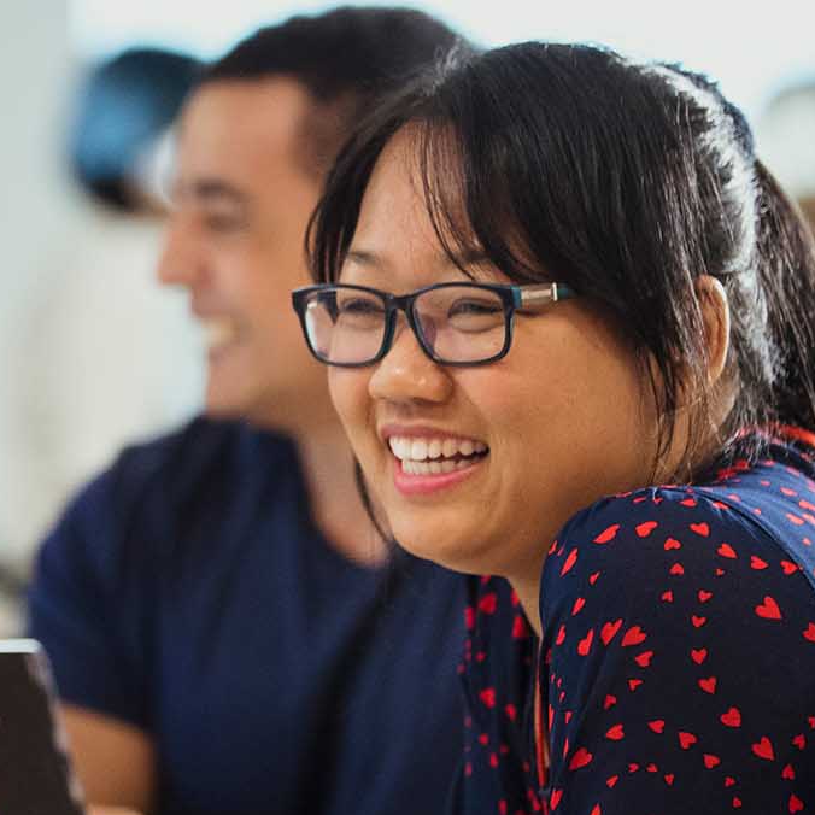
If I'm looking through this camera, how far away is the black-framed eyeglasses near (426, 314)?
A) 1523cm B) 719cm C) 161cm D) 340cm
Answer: C)
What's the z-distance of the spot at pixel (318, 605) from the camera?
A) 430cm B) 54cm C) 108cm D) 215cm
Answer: D)
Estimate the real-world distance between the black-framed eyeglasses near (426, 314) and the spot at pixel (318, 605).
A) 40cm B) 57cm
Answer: B)
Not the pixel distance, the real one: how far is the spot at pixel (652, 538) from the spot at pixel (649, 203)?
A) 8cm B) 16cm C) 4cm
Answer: B)
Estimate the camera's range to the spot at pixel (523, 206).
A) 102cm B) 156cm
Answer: B)
